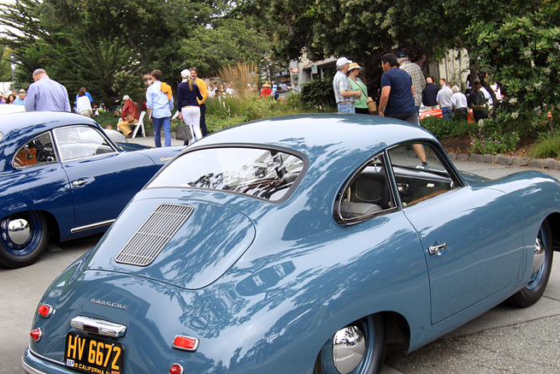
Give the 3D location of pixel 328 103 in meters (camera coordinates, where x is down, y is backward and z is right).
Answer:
(-3.07, -27.05, 1.77)

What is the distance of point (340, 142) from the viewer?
4399mm

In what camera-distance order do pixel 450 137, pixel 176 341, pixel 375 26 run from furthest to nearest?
pixel 375 26
pixel 450 137
pixel 176 341

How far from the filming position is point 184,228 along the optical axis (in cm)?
399

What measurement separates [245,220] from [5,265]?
445 centimetres

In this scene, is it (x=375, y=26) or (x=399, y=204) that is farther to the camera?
(x=375, y=26)

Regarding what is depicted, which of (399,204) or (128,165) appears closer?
(399,204)

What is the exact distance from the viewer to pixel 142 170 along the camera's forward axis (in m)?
8.40

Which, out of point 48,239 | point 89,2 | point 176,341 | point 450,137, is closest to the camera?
point 176,341

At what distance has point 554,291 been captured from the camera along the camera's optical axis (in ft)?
19.7

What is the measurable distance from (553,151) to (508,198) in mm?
9283

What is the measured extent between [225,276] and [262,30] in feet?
134

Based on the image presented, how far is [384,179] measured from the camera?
446cm

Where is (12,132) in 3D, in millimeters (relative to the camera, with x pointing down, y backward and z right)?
(-596, -7750, -2902)

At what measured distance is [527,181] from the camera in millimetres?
5408

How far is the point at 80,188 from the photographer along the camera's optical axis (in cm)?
784

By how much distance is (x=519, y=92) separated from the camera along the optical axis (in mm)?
14663

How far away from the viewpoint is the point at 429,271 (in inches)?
167

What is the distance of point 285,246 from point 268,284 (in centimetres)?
31

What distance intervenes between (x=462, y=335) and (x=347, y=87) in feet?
22.0

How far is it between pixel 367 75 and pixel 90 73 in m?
12.9

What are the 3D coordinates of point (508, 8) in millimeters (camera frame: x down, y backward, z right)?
(-3867, -16294, 4925)
